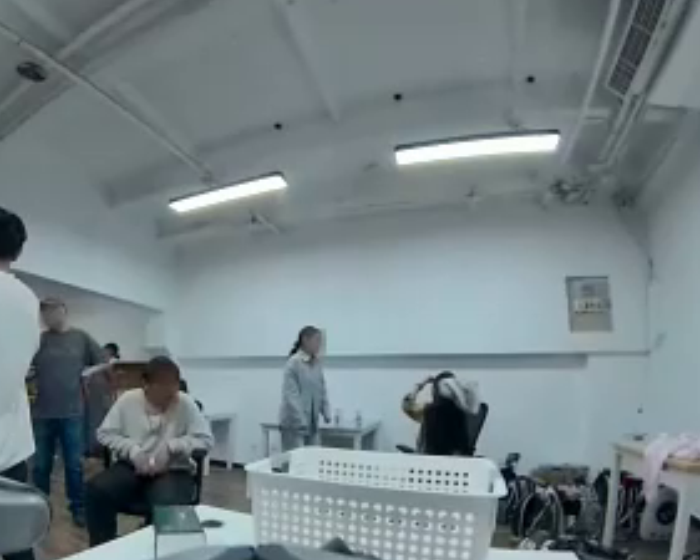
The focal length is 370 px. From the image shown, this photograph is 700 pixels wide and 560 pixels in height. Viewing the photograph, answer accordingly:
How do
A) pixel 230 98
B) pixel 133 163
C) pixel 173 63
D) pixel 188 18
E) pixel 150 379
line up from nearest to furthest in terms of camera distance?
pixel 150 379, pixel 188 18, pixel 173 63, pixel 230 98, pixel 133 163

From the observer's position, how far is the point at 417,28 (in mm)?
2658

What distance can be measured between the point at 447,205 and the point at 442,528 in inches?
173.29

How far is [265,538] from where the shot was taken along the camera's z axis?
43.8 cm

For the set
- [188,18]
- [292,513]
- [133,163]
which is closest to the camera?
[292,513]

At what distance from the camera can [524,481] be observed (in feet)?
9.48

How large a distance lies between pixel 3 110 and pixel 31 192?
90.5 cm

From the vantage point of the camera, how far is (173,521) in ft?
1.74

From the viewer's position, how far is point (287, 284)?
15.503ft

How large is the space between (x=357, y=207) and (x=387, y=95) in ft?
4.51

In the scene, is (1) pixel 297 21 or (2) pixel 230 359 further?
(2) pixel 230 359

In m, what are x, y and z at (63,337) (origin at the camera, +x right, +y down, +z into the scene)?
(-2.172, 0.363, 2.309)

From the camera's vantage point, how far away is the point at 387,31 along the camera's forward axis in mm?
2672

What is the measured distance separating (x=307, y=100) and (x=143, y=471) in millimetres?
3220

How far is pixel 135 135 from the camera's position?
338.0cm

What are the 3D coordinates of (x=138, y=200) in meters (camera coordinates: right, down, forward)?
(-2.430, -1.042, 4.015)

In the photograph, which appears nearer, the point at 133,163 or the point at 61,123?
the point at 61,123

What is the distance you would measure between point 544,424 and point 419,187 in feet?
9.22

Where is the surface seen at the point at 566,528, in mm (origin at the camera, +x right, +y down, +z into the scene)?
(1848, 1842, 2515)

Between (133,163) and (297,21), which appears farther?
(133,163)

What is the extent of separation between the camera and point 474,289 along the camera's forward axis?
422.9 cm

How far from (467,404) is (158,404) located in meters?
2.04

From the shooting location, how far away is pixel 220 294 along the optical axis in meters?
4.91
